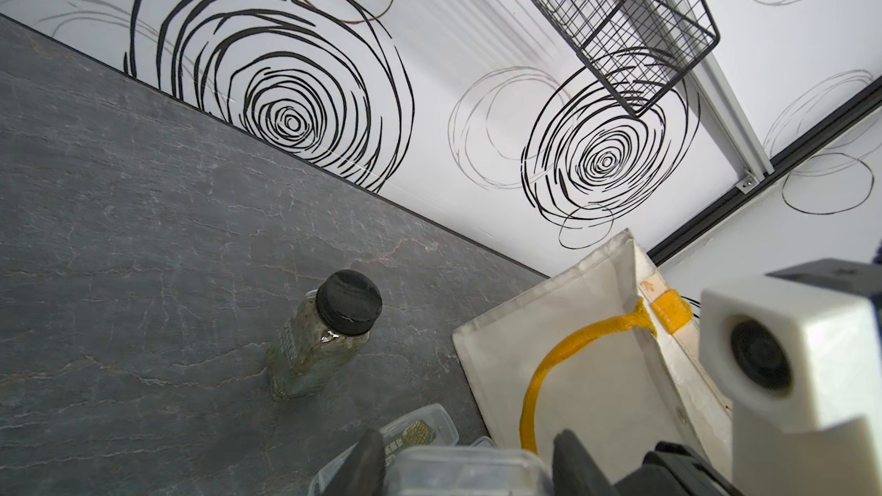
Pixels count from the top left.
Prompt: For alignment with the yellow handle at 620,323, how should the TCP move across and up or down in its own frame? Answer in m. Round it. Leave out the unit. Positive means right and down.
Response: [0.13, 0.10]

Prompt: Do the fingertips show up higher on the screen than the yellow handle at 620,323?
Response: no

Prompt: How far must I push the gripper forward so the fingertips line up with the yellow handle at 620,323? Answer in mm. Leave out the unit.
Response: 169

